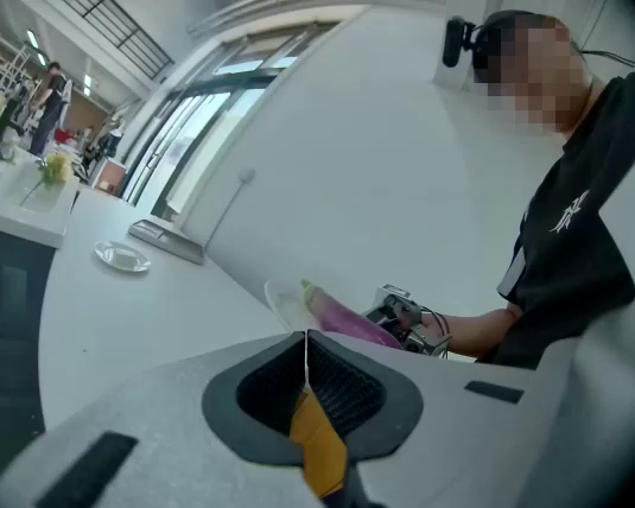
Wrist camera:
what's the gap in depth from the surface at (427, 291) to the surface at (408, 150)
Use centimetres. 11.4
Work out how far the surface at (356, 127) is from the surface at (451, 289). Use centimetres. 97.5
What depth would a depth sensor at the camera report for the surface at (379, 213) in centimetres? 81.0
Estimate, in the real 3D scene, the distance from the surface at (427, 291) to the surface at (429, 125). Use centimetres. 92.2
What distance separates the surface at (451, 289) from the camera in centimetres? 68.9
